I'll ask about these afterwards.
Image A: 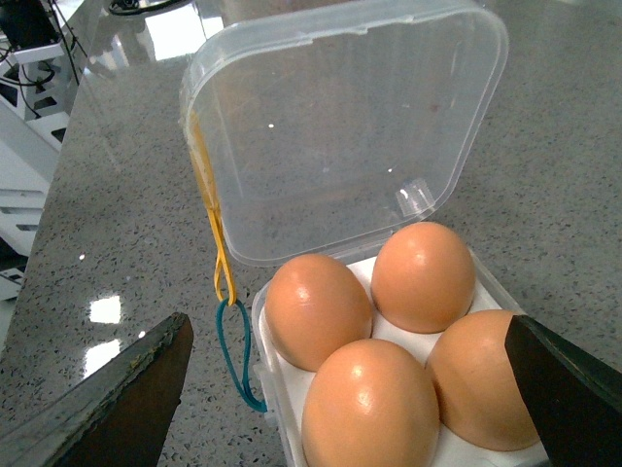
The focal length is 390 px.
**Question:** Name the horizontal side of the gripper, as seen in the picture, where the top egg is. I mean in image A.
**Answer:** right

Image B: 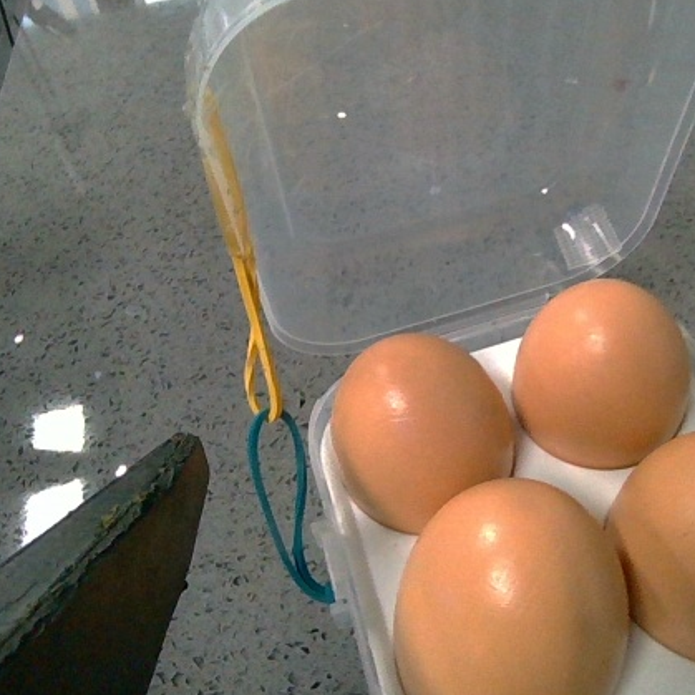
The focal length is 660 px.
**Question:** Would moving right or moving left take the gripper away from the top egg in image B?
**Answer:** left

